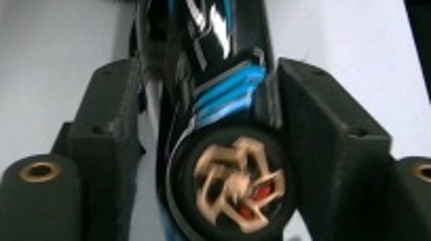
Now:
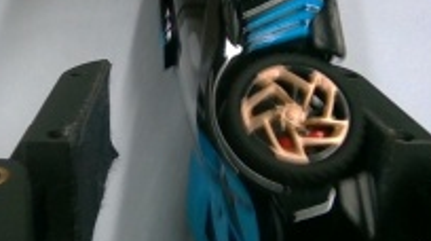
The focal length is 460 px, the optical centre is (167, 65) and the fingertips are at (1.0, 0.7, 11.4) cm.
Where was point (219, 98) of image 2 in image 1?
[174, 171]
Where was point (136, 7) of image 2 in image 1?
[112, 38]
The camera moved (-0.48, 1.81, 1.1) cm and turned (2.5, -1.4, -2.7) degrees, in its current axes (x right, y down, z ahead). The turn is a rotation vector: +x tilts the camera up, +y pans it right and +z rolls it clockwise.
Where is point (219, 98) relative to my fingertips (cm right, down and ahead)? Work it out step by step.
Match in image 1: (174, 171)
Lens distortion: small
Without the rotation = (174, 171) rotated by (-2.5, 1.4, 2.7) degrees = (180, 193)
Shift in y = 193 - 98 = 95 px
Pixels from centre = 193 - 65 = 128 px
Depth = (focal length · move down - pixels from centre · move ahead) / shift = (460 · 1.81 - 128 · 1.1) / 95 = (832.6 - 140.8) / 95 = 691.8 / 95 = 7.3 cm
Right of the camera = (x - centre x) · depth / focal length = (219 - 167) · 7.3 / 460 = 0.8 cm
Down from the camera = (y - centre y) · depth / focal length = (98 - 65) · 7.3 / 460 = 0.5 cm
Offset = (right, down, depth) - fingertips = (0.8, 0.5, 7.3) - (1.0, 0.7, 11.4) = (-0.2, -0.2, -4.1) cm
Would the fingertips close on that exact spot? maybe
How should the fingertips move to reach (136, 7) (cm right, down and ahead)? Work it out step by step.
Match in image 1: (112, 38)
Lens distortion: small
Without the rotation = (112, 38) rotated by (-2.5, 1.4, 2.7) degrees = (124, 56)
Shift in y = 56 - 7 = 49 px
Pixels from centre = 56 - 65 = -9 px
Depth = (focal length · move down - pixels from centre · move ahead) / shift = (460 · 1.81 - (-9) · 1.1) / 49 = (832.6 - (-9.9)) / 49 = 842.5 / 49 = 17.2 cm
Right of the camera = (x - centre x) · depth / focal length = (136 - 167) · 17.2 / 460 = -1.2 cm
Down from the camera = (y - centre y) · depth / focal length = (7 - 65) · 17.2 / 460 = -2.2 cm
Offset = (right, down, depth) - fingertips = (-1.2, -2.2, 17.2) - (1.0, 0.7, 11.4) = (-2.2, -2.9, 5.8) cm
Would the fingertips close on that exact spot? no
